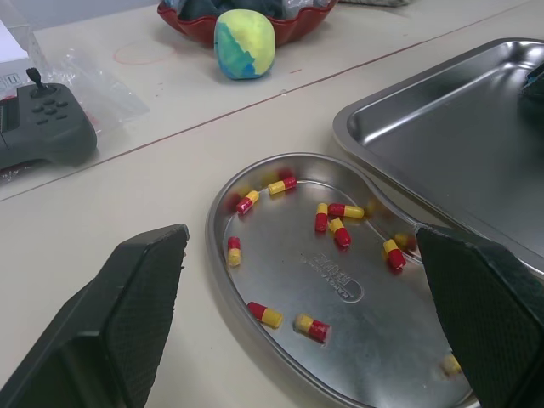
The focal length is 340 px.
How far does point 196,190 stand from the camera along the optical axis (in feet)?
0.789

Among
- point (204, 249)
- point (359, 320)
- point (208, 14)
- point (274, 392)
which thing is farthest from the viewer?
point (208, 14)

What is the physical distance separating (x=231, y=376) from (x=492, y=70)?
399mm

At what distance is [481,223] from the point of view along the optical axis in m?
0.184

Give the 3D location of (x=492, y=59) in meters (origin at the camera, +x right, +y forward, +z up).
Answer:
(0.236, 0.356, 0.159)

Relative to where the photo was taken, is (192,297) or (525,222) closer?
(192,297)

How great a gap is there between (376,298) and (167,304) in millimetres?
129

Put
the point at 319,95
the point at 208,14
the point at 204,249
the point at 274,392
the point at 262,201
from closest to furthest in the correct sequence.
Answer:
the point at 274,392 < the point at 204,249 < the point at 262,201 < the point at 319,95 < the point at 208,14

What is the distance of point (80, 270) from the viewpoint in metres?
0.196

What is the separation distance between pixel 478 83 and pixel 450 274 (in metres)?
0.344

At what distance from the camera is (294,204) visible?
23.1 centimetres

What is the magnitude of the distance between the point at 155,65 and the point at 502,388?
1.467 feet

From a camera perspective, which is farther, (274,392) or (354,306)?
(354,306)

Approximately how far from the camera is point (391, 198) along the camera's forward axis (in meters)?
0.217

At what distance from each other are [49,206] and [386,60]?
0.370m

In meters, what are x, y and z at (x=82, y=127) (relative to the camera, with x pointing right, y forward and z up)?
(-0.145, 0.249, 0.060)

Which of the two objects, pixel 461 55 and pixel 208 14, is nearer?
pixel 461 55

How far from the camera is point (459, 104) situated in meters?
0.316

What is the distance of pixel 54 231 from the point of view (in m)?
0.220

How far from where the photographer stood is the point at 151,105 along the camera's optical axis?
1.098ft

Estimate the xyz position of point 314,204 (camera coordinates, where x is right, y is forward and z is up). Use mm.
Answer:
(28, 229, 1)

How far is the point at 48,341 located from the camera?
0.184ft

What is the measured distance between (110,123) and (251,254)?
0.209 metres
